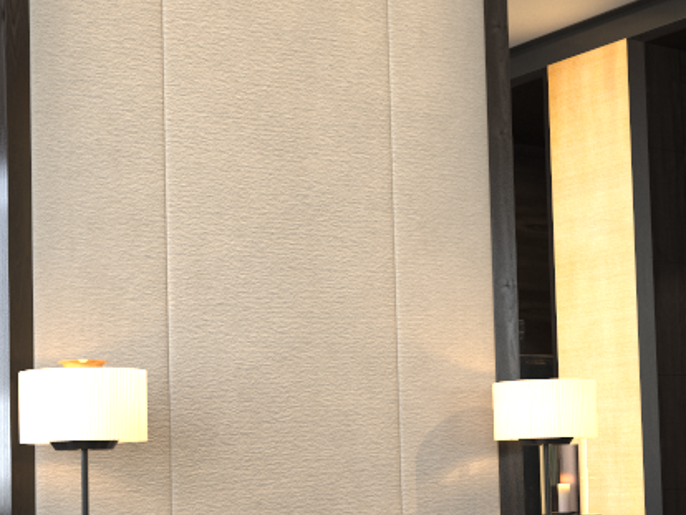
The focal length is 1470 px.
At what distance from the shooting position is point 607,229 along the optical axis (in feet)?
36.5

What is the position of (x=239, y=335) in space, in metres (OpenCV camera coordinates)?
(-0.35, 0.27, 5.00)

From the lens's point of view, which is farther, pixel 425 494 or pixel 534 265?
pixel 534 265

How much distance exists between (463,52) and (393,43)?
13.3 inches

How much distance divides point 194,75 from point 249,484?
1.41m

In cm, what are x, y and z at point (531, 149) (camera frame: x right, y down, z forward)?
(180, -102, 1431)

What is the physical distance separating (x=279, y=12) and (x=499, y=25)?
1.04m

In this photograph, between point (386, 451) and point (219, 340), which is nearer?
point (219, 340)

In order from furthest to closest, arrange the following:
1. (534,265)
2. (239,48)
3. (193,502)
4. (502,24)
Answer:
1. (534,265)
2. (502,24)
3. (239,48)
4. (193,502)

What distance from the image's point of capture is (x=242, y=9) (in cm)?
520

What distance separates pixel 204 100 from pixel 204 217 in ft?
1.33

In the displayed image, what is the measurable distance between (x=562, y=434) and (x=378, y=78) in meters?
1.48

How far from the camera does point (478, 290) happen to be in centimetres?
567

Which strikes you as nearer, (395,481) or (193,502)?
(193,502)

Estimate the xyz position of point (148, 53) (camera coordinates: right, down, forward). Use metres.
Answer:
(-0.65, -0.68, 4.95)

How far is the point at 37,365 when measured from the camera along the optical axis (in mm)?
4556

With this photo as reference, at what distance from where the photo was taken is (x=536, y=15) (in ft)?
36.8

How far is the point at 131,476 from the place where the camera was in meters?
4.69

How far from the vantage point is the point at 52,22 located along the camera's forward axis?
4.76m

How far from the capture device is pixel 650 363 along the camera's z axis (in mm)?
10712

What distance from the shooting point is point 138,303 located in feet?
15.7

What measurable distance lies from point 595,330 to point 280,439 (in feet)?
21.1

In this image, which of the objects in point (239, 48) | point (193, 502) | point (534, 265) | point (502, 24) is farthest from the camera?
point (534, 265)
